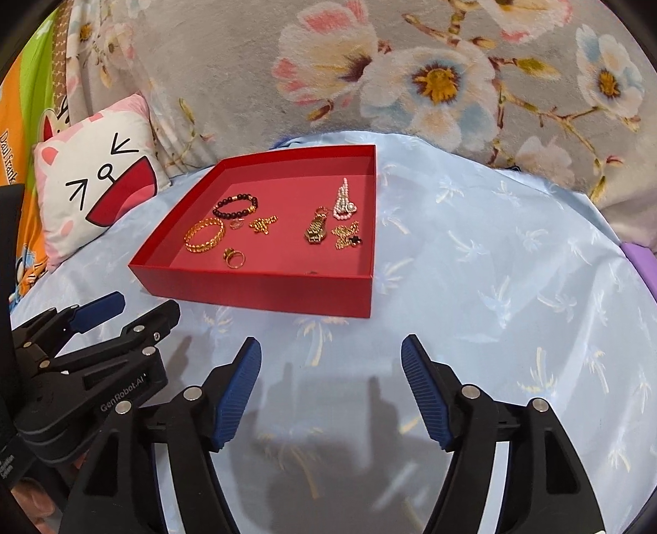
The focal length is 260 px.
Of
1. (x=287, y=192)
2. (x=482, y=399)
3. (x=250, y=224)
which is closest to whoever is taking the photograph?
(x=482, y=399)

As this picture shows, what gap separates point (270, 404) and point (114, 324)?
211mm

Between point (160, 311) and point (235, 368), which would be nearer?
point (235, 368)

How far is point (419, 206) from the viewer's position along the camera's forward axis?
0.292 m

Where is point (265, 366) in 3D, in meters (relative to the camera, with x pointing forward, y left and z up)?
(0.173, 0.046, -0.071)

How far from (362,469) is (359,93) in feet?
1.476

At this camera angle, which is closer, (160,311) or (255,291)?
(160,311)

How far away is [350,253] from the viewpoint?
0.251 meters

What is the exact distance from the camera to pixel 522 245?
0.731ft

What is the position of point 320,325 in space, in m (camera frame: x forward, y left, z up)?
(0.198, 0.006, -0.045)

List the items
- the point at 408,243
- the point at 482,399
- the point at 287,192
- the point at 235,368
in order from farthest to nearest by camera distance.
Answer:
the point at 287,192
the point at 408,243
the point at 235,368
the point at 482,399

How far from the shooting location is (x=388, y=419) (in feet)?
0.446

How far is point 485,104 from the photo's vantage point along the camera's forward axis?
0.276 meters

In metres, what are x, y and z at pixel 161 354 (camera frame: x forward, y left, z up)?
(0.181, 0.146, -0.075)

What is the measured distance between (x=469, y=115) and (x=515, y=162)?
0.117 meters

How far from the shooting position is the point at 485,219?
10.27 inches

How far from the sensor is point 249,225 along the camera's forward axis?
11.88 inches

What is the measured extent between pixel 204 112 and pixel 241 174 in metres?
0.200

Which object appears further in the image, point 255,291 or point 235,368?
point 255,291

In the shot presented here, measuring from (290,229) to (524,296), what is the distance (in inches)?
10.06

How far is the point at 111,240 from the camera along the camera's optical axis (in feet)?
1.202

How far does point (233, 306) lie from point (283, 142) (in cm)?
36.2

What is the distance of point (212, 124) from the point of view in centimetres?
43.2
